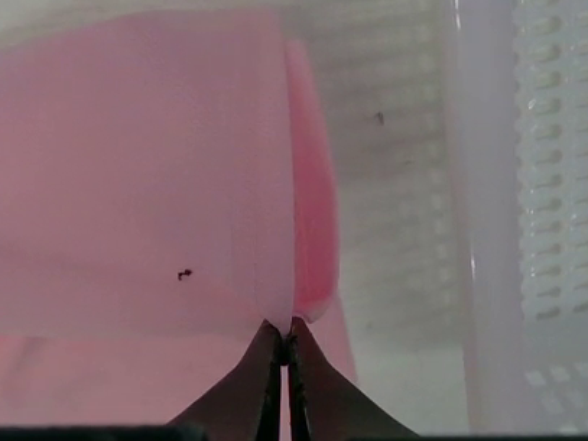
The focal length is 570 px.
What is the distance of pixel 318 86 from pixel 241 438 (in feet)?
0.498

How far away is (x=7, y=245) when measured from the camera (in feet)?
0.687

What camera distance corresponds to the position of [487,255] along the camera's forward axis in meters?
0.228

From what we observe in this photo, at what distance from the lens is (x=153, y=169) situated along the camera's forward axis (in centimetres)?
20.7

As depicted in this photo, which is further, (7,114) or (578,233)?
(578,233)

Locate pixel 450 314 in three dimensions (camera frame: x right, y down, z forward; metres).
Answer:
(0.065, 0.039, 0.236)

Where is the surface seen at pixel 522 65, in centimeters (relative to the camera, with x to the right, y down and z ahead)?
(8.2, -5.5, 20.7)

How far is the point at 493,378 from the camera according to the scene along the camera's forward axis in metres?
0.244

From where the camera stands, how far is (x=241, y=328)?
227 mm

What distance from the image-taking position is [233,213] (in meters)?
0.214

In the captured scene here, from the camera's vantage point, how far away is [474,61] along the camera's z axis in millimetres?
206

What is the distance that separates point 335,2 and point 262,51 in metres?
0.030

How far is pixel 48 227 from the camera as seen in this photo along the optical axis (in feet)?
0.685

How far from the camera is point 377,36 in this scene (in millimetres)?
202

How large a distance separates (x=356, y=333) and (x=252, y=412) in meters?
0.154

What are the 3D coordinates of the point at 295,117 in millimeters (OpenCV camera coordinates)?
(0, -37, 207)

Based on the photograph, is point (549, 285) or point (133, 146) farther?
point (549, 285)

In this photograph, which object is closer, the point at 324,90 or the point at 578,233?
the point at 324,90

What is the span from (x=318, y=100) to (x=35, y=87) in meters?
0.098

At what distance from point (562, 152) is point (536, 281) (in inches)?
2.09

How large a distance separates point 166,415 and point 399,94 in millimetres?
160
